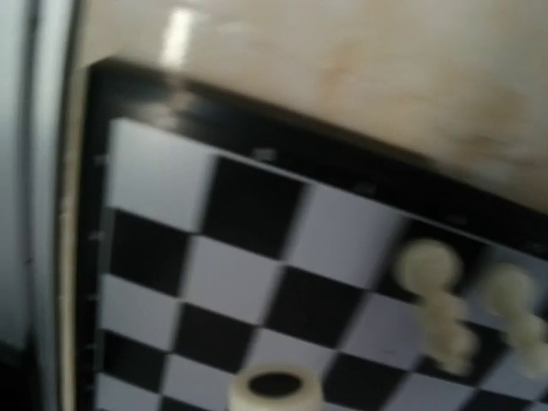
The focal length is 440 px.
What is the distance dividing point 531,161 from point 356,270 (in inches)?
2.85

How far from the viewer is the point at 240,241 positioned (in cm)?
14.8

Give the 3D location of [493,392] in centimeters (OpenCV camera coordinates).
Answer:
(9.6, 8.0, 16.6)

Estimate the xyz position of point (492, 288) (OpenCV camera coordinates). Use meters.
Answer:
(0.075, 0.028, 0.136)

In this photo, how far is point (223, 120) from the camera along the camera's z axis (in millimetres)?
131

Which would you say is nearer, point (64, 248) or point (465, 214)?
point (465, 214)

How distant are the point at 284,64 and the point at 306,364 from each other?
0.378 feet

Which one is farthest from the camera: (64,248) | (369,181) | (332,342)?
(64,248)

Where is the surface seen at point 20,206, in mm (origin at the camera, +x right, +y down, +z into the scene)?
(-109, 0, 175)

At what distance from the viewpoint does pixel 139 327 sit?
175mm

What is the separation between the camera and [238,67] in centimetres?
13.8

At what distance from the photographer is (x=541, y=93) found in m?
0.127

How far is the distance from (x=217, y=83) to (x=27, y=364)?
0.194m

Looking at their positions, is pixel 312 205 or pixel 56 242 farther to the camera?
pixel 56 242

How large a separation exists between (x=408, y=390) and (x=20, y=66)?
0.201 metres

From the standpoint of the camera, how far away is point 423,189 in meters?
0.132

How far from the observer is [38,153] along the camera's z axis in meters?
0.162

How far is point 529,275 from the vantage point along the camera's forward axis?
5.46 inches

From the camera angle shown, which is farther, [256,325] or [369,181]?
[256,325]

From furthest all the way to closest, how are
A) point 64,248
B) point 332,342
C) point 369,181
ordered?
point 64,248
point 332,342
point 369,181

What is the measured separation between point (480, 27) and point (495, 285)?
0.275 ft

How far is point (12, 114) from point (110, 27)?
56mm

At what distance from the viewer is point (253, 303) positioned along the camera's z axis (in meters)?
0.160
